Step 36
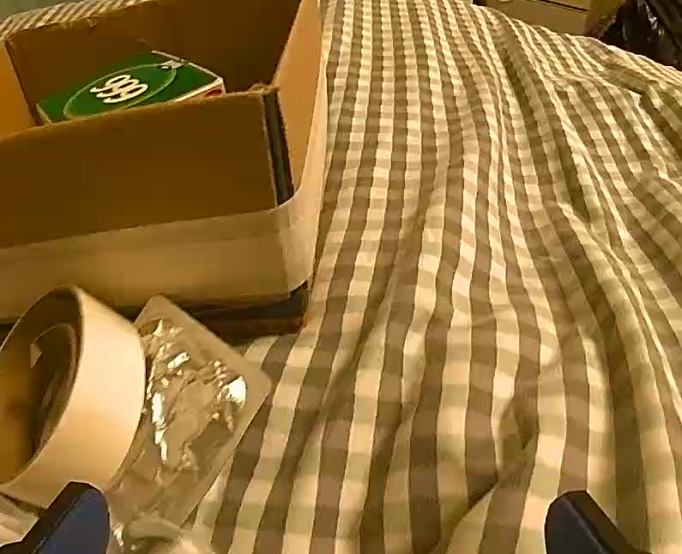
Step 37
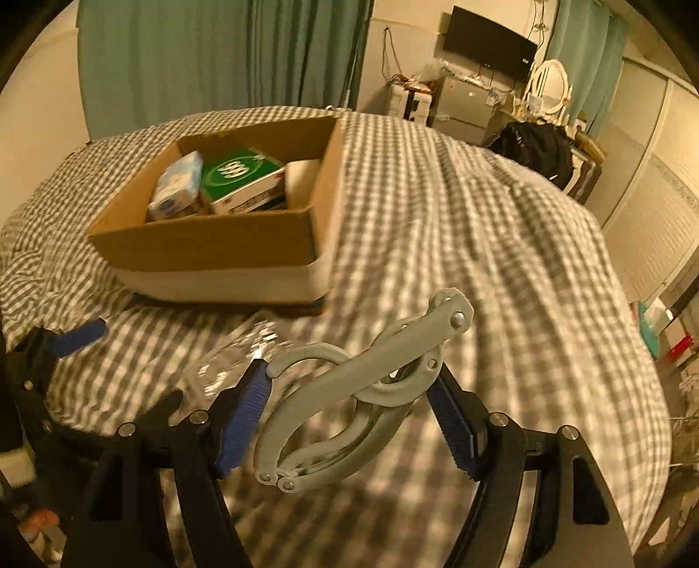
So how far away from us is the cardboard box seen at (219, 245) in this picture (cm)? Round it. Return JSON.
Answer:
{"result_cm": 16}
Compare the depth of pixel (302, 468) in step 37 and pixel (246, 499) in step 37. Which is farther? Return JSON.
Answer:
{"result": "pixel (246, 499) in step 37"}
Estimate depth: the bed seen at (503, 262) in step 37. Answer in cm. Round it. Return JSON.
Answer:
{"result_cm": 27}
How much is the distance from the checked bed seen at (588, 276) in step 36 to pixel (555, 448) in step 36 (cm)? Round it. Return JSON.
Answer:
{"result_cm": 11}
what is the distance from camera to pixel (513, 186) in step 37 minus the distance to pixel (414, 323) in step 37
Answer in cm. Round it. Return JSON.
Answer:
{"result_cm": 25}
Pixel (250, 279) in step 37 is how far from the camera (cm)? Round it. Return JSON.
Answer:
{"result_cm": 19}
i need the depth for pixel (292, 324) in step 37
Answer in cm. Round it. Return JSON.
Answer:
{"result_cm": 22}
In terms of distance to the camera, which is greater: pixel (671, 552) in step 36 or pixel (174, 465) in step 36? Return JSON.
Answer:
{"result": "pixel (174, 465) in step 36"}
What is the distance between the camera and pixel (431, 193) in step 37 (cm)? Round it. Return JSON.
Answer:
{"result_cm": 34}
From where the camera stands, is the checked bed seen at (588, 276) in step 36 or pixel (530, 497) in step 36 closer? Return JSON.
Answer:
{"result": "pixel (530, 497) in step 36"}
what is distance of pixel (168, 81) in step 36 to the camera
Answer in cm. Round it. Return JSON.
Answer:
{"result_cm": 24}
